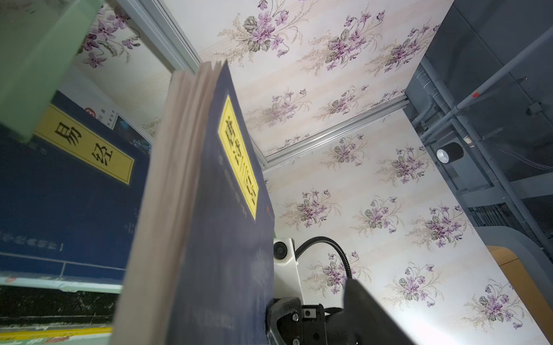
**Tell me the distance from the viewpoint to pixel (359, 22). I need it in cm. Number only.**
41.7

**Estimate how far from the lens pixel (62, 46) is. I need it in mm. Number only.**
114

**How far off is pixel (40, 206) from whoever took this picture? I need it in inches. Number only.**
5.3

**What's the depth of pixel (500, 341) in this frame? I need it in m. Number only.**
0.571

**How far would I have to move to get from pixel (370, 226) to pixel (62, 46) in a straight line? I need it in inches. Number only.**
30.0

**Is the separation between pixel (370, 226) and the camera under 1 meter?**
yes

